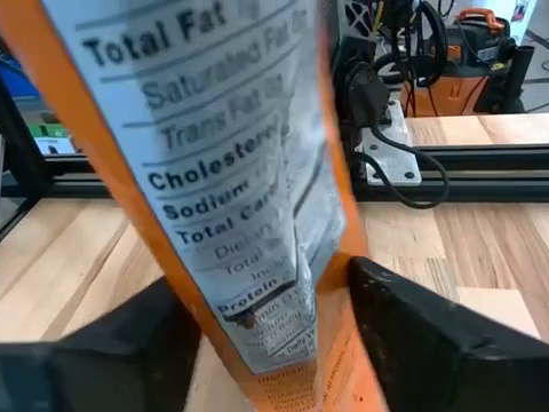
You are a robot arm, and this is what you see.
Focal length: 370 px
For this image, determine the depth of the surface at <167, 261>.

6.4 centimeters

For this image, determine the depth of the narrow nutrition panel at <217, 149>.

5.3 centimeters

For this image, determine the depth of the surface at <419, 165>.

42.6 centimeters

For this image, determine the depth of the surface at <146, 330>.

6.1 centimeters

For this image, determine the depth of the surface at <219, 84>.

4.9 centimeters

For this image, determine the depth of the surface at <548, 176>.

39.2 centimeters

